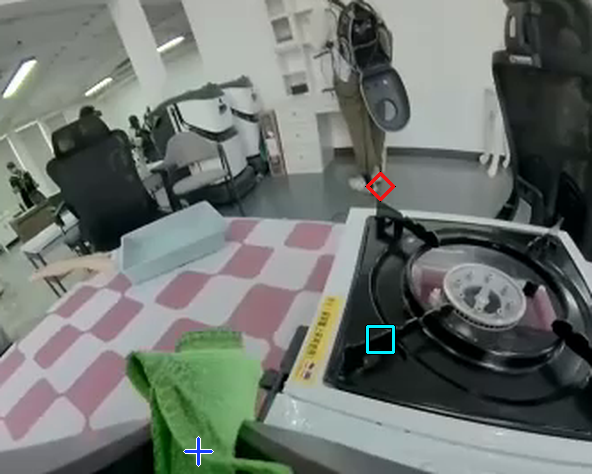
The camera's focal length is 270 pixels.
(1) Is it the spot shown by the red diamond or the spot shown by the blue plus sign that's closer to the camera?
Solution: The spot shown by the blue plus sign
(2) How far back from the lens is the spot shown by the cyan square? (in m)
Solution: Approximately 0.15 meters
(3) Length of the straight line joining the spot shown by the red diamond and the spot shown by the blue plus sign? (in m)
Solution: Approximately 2.58 meters
